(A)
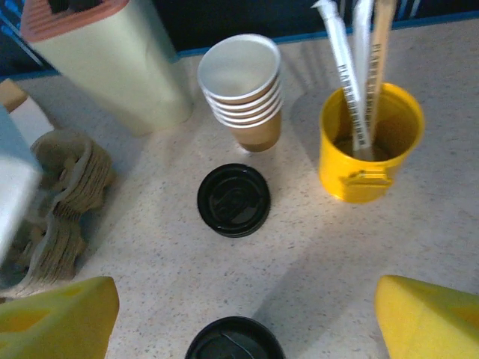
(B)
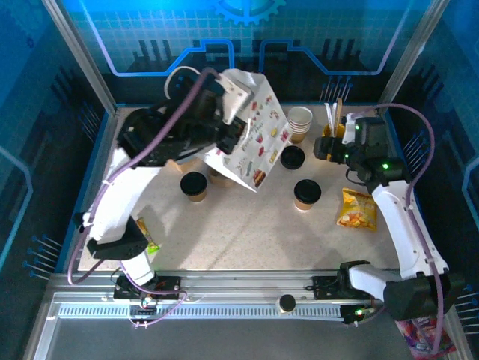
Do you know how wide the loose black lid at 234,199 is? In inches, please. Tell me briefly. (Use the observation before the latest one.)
I'd say 3.6 inches.
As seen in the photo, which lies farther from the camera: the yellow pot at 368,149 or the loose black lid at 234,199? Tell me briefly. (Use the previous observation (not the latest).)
The loose black lid, I'd say.
